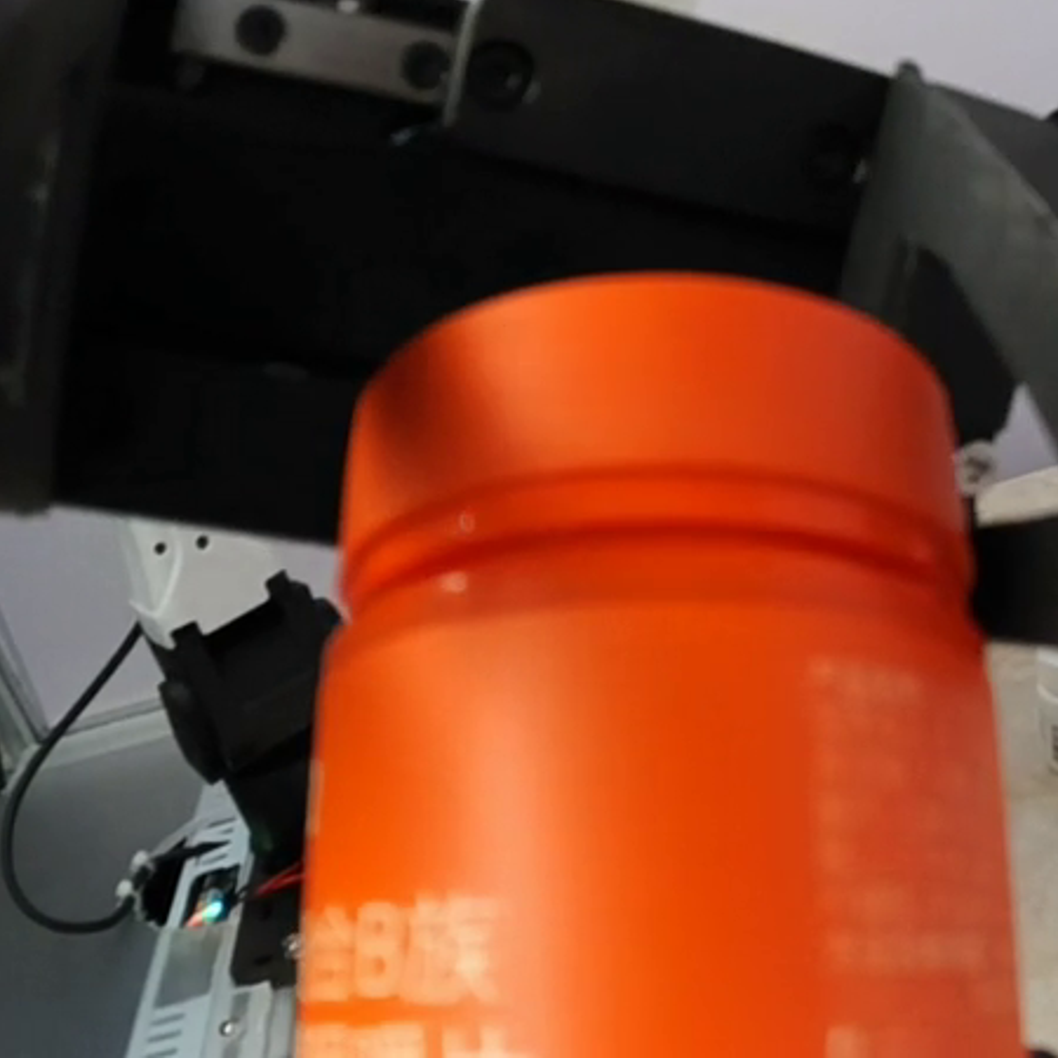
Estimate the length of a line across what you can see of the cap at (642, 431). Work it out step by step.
Actual size ≈ 4.5 cm
Endpoints: (354, 437), (951, 426)
Apparent size = √((951 − 354)² + (437 − 426)²) = 597 px
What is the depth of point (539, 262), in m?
0.137
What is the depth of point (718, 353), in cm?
7.6
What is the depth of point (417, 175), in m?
0.132
